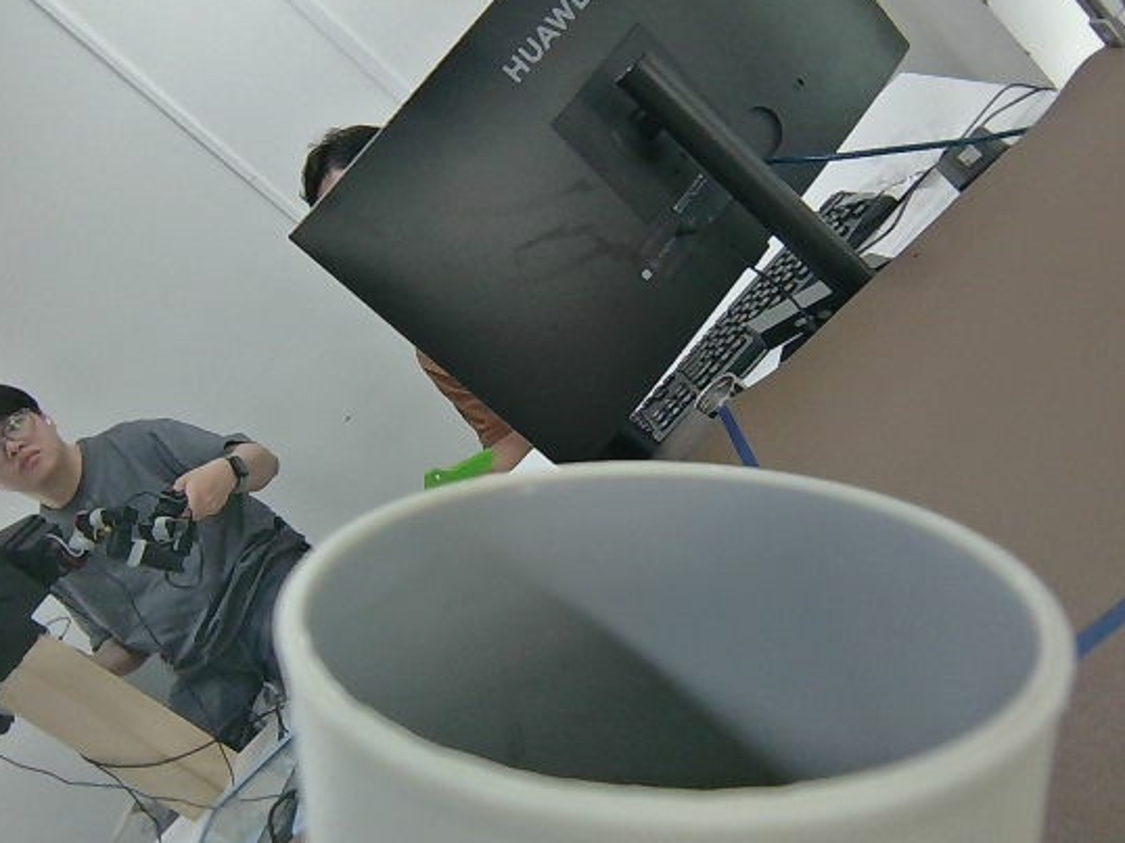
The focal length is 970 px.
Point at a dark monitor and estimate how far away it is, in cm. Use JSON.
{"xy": [527, 224], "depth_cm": 80.4}
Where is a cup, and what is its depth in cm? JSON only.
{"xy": [622, 695], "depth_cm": 14.8}
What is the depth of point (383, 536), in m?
0.128
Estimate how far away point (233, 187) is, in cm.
254.2
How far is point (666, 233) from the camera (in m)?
0.844
